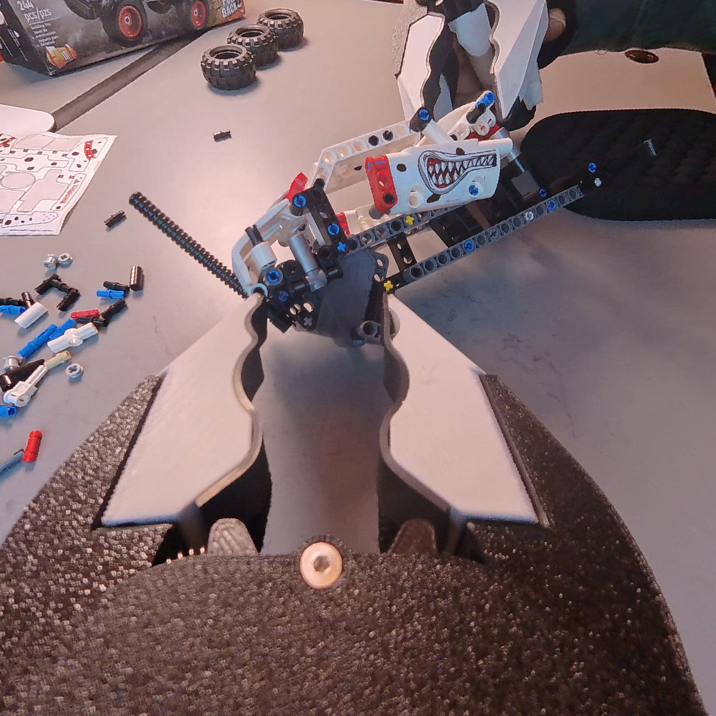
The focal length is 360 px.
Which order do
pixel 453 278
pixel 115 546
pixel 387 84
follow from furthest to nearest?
1. pixel 387 84
2. pixel 453 278
3. pixel 115 546

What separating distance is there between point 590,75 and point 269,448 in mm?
510

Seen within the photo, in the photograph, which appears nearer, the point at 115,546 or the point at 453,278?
the point at 115,546

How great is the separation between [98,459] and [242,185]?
26.9 centimetres

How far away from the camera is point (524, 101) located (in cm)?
21.3

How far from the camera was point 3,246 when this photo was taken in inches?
9.22

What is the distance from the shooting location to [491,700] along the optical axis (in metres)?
0.044

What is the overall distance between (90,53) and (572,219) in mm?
528

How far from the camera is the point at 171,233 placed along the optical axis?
14.4cm

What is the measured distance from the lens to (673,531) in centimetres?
17.4

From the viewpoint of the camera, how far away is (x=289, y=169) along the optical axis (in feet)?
0.962

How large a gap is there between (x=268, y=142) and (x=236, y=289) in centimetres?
23.1

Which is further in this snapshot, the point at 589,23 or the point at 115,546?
the point at 589,23

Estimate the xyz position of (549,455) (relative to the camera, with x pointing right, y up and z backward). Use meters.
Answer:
(0.038, -0.019, -0.078)

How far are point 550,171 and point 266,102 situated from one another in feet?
0.903

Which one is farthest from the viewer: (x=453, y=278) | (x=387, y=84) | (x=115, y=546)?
(x=387, y=84)

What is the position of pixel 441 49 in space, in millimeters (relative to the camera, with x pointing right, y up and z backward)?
(51, 195, -219)

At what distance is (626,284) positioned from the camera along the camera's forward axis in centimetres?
24.6

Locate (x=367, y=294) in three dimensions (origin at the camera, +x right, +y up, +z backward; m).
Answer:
(0.003, 0.029, -0.157)

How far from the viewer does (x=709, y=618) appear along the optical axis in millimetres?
159

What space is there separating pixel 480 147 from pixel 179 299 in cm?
18.9

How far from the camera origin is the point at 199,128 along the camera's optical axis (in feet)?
1.042
